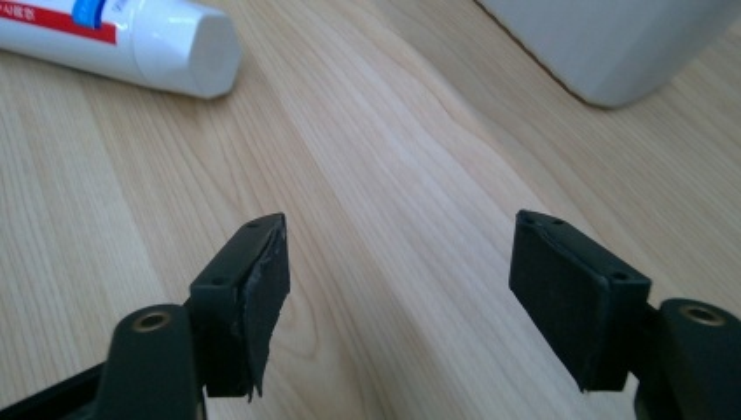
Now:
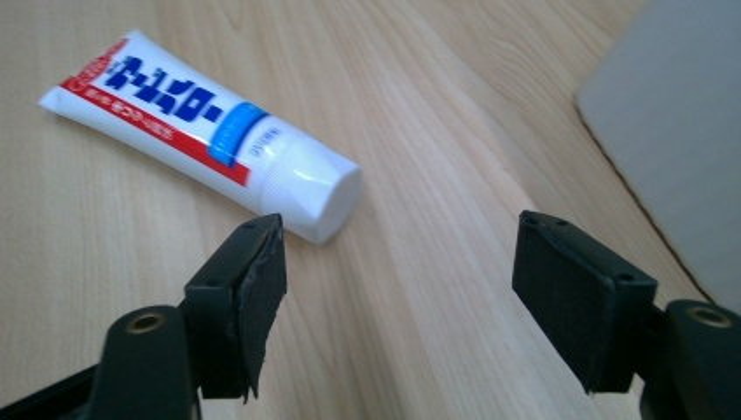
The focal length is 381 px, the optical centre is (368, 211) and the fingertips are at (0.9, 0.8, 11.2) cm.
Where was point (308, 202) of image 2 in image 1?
[177, 44]
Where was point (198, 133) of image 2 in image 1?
[59, 5]
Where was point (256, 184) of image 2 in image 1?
[125, 39]
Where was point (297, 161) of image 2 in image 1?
[160, 9]
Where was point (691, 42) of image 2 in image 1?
out of view
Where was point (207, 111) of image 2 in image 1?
out of view
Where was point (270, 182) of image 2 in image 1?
[137, 33]
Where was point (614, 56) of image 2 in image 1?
out of view
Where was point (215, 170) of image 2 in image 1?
[83, 36]
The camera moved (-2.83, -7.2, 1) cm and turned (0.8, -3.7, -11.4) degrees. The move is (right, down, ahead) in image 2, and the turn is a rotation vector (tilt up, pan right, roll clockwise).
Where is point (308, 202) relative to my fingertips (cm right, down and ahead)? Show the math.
In image 1: (177, 44)
Lens distortion: small
Without the rotation = (177, 44) rotated by (-0.8, 3.7, 11.4) degrees = (242, 24)
Disparity in y = 24 - 202 = -178 px
Pixels from centre = 24 - 211 = -187 px
Depth = (focal length × move down - pixels from centre × move ahead) / disparity = (381 × (-7.2) - (-187) × 1) / (-178) = (-2743.2 - (-187)) / (-178) = -2556.2 / (-178) = 14.4 cm
Right of the camera = (x - centre x) × depth / focal length = (308 - 368) × 14.4 / 381 = -2.3 cm
Down from the camera = (y - centre y) × depth / focal length = (202 - 211) × 14.4 / 381 = -0.3 cm
From the fingertips = (right, down, depth) - fingertips = (-2.3, -0.3, 14.4) - (0.9, 0.8, 11.2) = (-3.2, -1.1, 3.2) cm
Between the fingers? no
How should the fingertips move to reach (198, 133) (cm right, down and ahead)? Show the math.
In image 1: (59, 5)
Lens distortion: small
Without the rotation = (59, 5) rotated by (-0.8, 3.7, 11.4) degrees = (143, -31)
Disparity in y = -31 - 133 = -164 px
Pixels from centre = -31 - 211 = -242 px
Depth = (focal length × move down - pixels from centre × move ahead) / disparity = (381 × (-7.2) - (-242) × 1) / (-164) = (-2743.2 - (-242)) / (-164) = -2501.2 / (-164) = 15.3 cm
Right of the camera = (x - centre x) × depth / focal length = (198 - 368) × 15.3 / 381 = -6.8 cm
Down from the camera = (y - centre y) × depth / focal length = (133 - 211) × 15.3 / 381 = -3.1 cm
From the fingertips = (right, down, depth) - fingertips = (-6.8, -3.1, 15.3) - (0.9, 0.8, 11.2) = (-7.7, -3.9, 4.1) cm
Between the fingers? no
